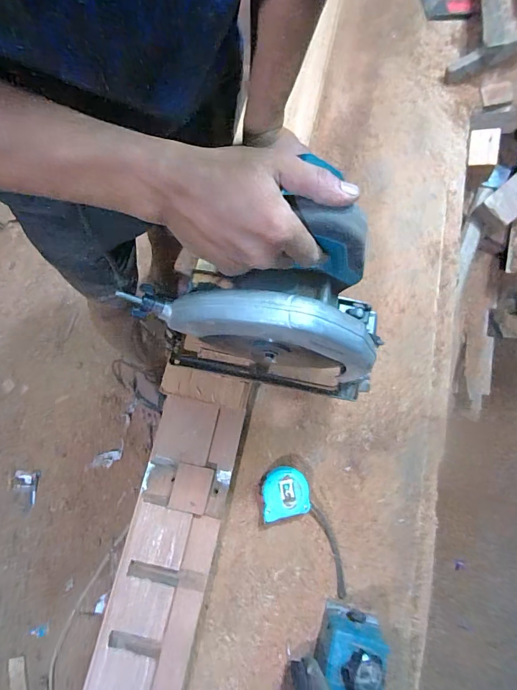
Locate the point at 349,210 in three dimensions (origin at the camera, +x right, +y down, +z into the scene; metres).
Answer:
(0.068, -0.101, 0.282)

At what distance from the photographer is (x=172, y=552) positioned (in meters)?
0.46

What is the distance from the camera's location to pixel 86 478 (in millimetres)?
1085

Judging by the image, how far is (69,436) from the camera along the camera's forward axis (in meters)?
1.11

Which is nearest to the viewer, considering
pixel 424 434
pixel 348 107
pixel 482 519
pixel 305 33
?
pixel 305 33

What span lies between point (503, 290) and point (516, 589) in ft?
3.42

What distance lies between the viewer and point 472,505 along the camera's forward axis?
140.3 centimetres

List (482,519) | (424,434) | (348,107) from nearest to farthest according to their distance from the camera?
(424,434) < (348,107) < (482,519)

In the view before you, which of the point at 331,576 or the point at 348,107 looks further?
the point at 348,107

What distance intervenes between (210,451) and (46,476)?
2.775ft

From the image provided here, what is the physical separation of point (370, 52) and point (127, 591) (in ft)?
3.29

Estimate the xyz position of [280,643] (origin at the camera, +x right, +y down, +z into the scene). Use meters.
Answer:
(0.027, 0.379, 0.474)

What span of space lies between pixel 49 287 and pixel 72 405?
1.241ft

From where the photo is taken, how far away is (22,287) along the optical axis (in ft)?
3.82

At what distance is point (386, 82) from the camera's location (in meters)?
0.73

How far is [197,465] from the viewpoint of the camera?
1.593ft

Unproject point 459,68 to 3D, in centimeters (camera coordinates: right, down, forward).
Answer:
(39.2, -53.7, 72.6)

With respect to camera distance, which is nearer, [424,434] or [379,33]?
[424,434]

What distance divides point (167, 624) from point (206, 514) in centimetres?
12.3

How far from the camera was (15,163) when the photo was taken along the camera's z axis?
259 mm

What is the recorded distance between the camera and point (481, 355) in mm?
840

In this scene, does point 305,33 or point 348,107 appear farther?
point 348,107

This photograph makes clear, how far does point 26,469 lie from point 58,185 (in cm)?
109.5
